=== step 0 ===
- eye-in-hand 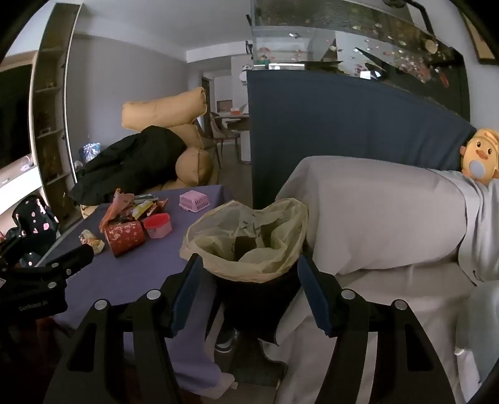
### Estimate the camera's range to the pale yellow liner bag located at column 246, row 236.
Looks like 39.5 centimeters.

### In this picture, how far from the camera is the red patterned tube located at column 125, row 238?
I'd say 33.0 centimeters.

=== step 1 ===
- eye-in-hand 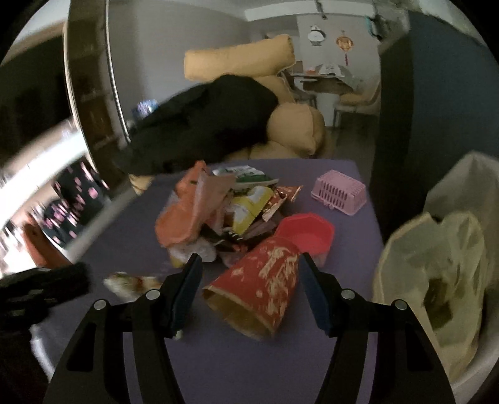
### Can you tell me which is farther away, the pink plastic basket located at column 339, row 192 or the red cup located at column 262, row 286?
I think the pink plastic basket.

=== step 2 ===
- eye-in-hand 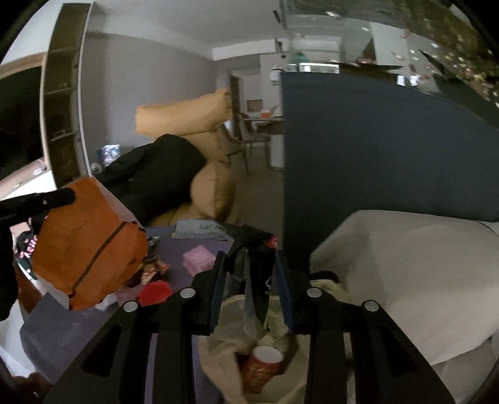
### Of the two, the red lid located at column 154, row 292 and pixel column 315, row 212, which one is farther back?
My answer is pixel column 315, row 212.

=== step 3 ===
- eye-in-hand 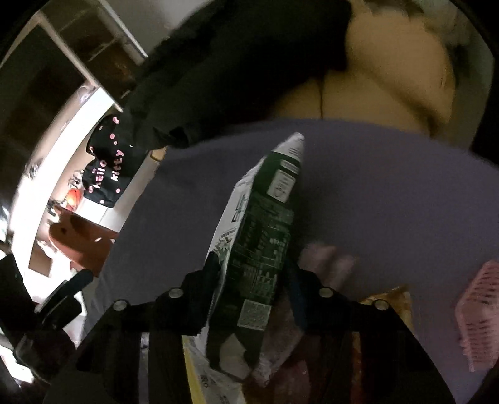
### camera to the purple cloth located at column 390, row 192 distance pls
It's about 12.6 centimeters away.

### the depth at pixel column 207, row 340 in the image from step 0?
26.0 centimeters or so.

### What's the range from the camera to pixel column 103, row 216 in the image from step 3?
Estimated at 135.5 centimeters.

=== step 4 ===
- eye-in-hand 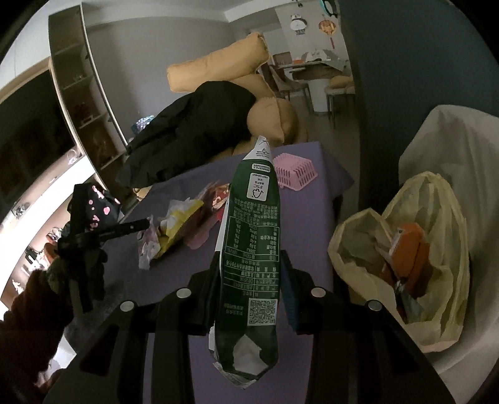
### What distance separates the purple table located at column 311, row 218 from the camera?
The purple table located at column 311, row 218 sits about 24.3 centimeters away.

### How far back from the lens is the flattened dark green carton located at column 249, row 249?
The camera is 10.6 centimeters from the flattened dark green carton located at column 249, row 249.

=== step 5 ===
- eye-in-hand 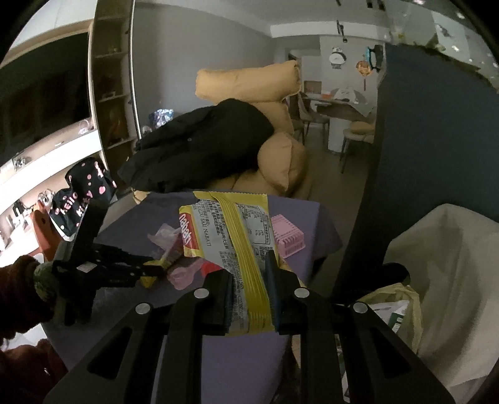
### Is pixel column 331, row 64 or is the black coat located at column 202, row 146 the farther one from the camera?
Pixel column 331, row 64 is further away.

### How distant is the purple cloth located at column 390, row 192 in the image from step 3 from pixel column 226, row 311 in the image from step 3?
It's about 14.6 centimeters.

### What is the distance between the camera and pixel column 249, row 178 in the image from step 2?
The camera is 266.0 centimeters from pixel column 249, row 178 in the image from step 2.

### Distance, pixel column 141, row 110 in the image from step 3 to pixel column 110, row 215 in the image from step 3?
~142.6 centimeters

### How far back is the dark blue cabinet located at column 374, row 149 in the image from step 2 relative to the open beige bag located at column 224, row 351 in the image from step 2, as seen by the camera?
8.3 centimeters more distance.

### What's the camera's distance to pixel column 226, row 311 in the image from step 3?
It's about 8.8 centimeters away.

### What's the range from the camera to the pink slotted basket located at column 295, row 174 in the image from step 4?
About 29.2 centimeters.

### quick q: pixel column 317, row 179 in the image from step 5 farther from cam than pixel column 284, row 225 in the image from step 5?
Yes.

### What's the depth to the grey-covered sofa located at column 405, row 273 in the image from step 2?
Its depth is about 16.6 centimeters.

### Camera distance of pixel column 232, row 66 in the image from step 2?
That's 385.5 centimeters.

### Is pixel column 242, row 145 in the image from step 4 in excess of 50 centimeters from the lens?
Yes.

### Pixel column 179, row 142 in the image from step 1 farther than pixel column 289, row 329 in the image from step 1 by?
Estimated 35.8 centimeters.

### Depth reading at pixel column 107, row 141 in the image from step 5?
That's 142.3 centimeters.

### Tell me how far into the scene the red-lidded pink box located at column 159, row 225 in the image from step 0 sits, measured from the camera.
38.7 centimeters, roughly.

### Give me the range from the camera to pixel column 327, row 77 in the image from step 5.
It's 309.6 centimeters away.

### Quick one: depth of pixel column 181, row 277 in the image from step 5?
About 29.3 centimeters from the camera.

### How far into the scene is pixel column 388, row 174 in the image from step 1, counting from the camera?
The depth is 46.0 centimeters.

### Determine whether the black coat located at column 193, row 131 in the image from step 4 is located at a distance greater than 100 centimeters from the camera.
No.

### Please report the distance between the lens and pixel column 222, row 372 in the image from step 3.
It's about 7.3 centimeters away.

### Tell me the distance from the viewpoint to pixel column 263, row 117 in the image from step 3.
Roughly 26.2 centimeters from the viewpoint.

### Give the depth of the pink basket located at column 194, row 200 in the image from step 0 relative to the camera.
48.6 centimeters from the camera.

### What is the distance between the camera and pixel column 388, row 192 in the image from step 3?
It's roughly 12.6 centimeters from the lens.

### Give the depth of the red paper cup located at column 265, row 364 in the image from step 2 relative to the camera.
It's about 21.3 centimeters away.

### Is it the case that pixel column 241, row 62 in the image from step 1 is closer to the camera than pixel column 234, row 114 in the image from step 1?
No.

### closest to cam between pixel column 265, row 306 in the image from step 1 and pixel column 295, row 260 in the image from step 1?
That would be pixel column 265, row 306 in the image from step 1.

